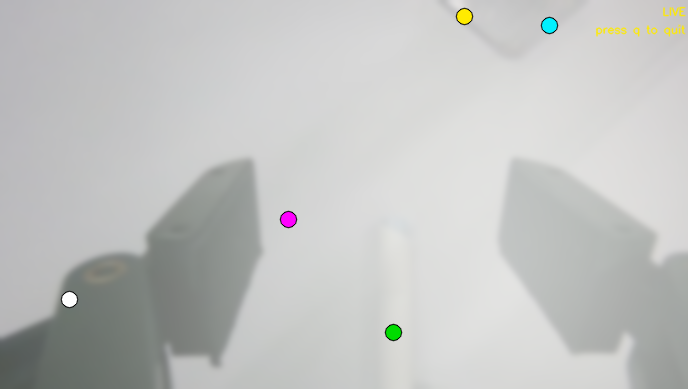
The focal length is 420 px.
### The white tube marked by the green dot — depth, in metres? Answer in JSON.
{"estimate_m": 0.154}

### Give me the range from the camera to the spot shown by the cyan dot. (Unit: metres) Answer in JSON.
{"estimate_m": 0.191}

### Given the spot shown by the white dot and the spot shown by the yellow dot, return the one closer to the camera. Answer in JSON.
{"estimate": "spot shown by the white dot"}

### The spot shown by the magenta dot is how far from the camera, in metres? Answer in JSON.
{"estimate_m": 0.175}

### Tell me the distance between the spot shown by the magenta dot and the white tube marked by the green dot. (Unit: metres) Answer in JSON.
{"estimate_m": 0.062}

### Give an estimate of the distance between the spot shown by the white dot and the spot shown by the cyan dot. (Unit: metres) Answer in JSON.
{"estimate_m": 0.209}

